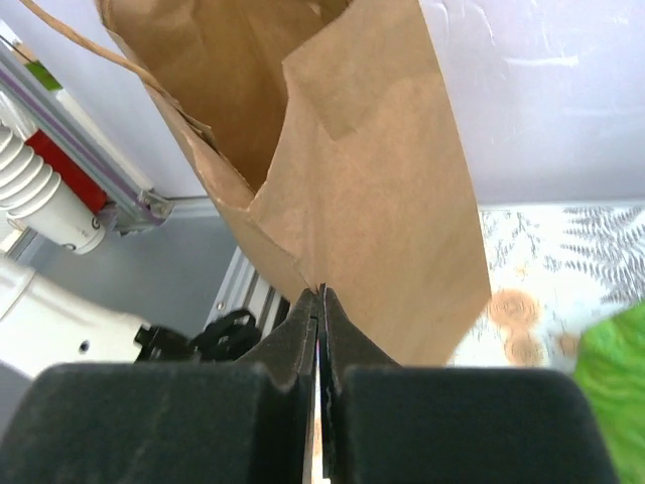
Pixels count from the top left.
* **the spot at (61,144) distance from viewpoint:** 534mm
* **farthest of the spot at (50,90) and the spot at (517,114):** the spot at (50,90)
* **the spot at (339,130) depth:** 147mm
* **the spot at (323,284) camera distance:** 152mm
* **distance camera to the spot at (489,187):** 464mm
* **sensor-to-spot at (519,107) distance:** 378mm
